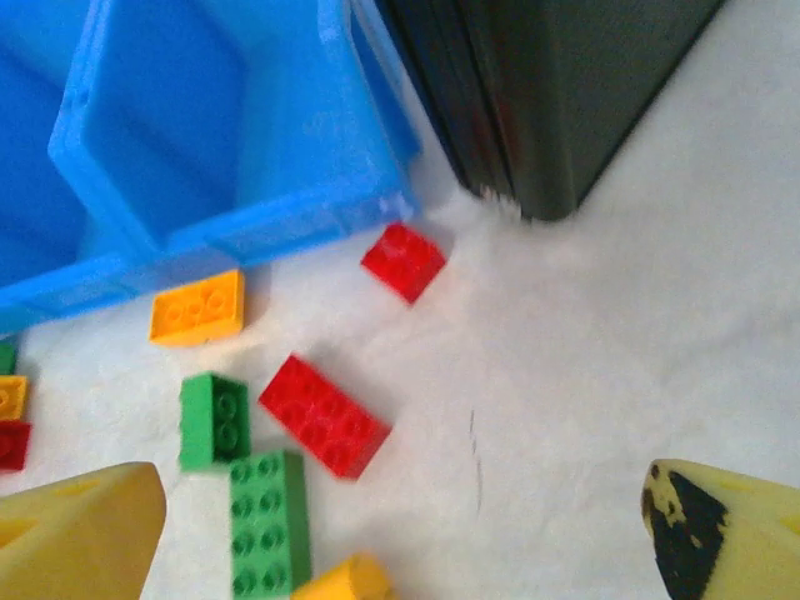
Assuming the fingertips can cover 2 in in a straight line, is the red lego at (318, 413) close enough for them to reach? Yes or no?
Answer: No.
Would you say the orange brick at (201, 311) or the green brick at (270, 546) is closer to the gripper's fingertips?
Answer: The green brick.
